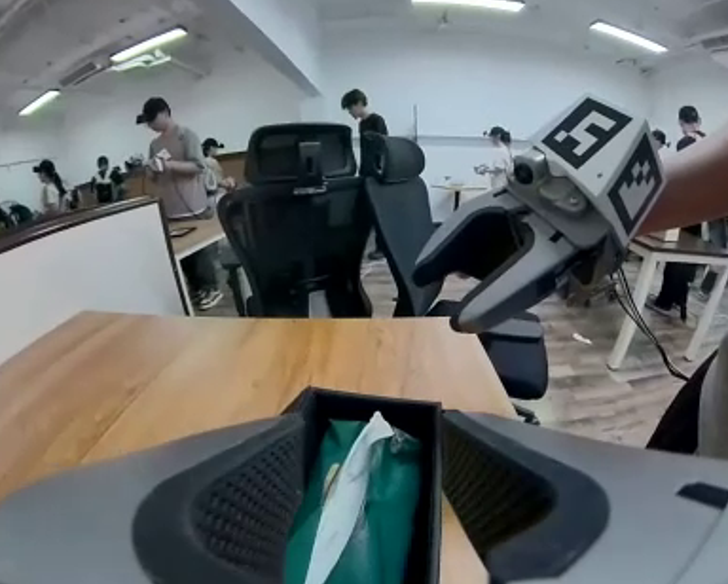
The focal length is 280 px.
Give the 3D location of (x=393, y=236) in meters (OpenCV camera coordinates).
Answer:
(0.088, -0.168, 0.839)

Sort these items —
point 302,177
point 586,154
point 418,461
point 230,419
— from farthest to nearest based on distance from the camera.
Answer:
point 302,177 → point 230,419 → point 418,461 → point 586,154

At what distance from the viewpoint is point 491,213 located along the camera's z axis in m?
0.221

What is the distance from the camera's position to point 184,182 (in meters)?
1.837

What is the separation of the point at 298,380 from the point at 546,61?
5.321 meters

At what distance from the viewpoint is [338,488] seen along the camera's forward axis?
0.565 feet

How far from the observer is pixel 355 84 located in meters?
3.491

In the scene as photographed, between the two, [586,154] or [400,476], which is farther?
[400,476]

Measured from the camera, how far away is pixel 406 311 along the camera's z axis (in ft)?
3.044

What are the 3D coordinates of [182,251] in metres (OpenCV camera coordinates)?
(-0.895, -0.191, 1.269)

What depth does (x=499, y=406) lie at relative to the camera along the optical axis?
1.135 ft

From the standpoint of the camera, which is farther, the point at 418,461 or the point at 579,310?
the point at 579,310

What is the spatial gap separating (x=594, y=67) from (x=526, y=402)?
5.317m

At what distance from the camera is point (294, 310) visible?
1028 mm

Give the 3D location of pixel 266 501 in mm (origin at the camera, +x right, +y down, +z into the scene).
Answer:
(-34, 74, 87)

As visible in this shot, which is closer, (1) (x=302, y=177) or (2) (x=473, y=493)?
(2) (x=473, y=493)

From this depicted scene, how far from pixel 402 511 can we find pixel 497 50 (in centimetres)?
508.0

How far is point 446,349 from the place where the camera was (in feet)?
1.547

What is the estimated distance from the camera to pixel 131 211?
0.809 meters

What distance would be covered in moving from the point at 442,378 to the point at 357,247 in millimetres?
678

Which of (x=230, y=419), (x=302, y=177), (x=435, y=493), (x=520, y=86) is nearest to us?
(x=435, y=493)

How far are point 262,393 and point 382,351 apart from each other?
0.200 metres

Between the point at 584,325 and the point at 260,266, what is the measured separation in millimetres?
2131
